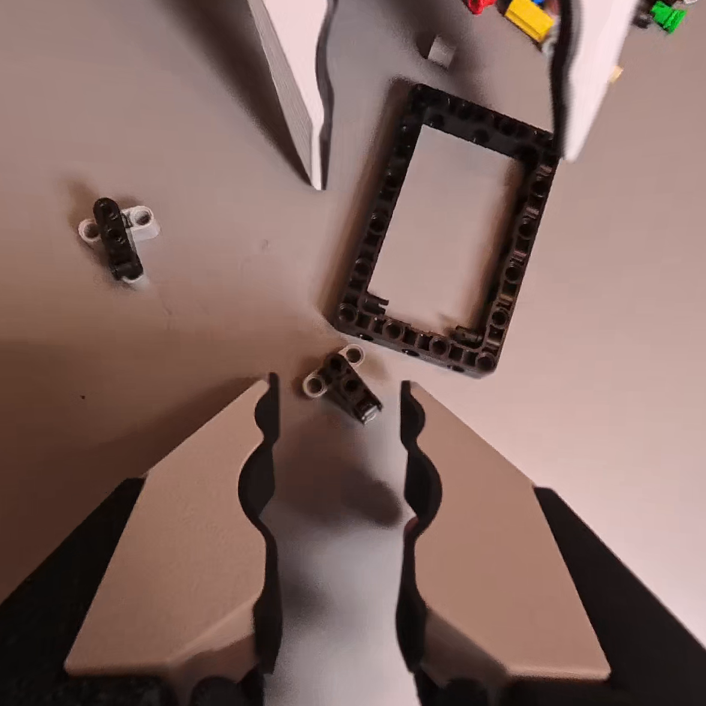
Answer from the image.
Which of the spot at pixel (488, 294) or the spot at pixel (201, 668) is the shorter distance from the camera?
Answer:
the spot at pixel (201, 668)
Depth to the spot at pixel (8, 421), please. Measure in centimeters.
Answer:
approximately 15 centimetres
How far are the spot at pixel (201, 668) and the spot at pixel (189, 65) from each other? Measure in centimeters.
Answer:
approximately 19 centimetres
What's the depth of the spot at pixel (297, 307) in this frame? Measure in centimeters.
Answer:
approximately 17 centimetres
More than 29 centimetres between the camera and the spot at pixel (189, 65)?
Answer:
no
